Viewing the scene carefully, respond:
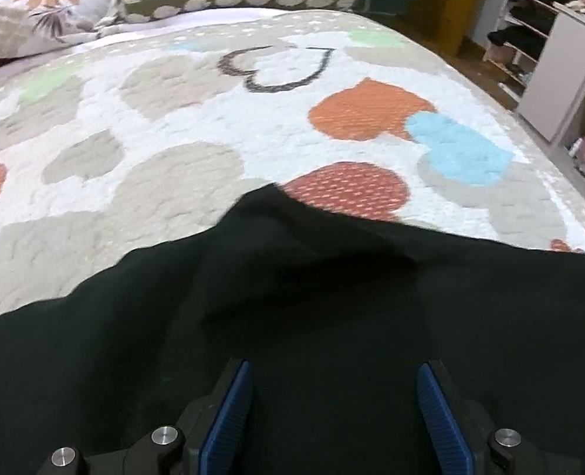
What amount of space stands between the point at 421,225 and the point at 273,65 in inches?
9.29

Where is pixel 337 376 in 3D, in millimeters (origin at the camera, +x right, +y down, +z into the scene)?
(16, 51, 124)

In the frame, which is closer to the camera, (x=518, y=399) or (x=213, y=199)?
(x=518, y=399)

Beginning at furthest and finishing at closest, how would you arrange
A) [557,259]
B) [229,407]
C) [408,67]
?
1. [408,67]
2. [557,259]
3. [229,407]

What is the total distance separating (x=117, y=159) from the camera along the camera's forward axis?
23.7 cm

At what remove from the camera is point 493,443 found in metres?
0.06

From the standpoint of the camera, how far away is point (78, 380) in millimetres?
111

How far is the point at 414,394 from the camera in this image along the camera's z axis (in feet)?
0.39

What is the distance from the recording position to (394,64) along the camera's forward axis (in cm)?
35.9

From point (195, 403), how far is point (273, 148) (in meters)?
0.19

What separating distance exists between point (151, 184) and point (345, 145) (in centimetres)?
13.4

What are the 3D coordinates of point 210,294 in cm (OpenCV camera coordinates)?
(-3.3, 2.2, 14.0)

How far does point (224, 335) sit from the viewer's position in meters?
0.13

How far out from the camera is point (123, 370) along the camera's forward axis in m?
0.12

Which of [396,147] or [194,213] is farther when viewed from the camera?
[396,147]

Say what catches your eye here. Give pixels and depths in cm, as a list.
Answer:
- heart-patterned quilt [198, 133]: 25.7 cm

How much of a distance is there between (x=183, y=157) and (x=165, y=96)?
105mm

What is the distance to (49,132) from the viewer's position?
268mm
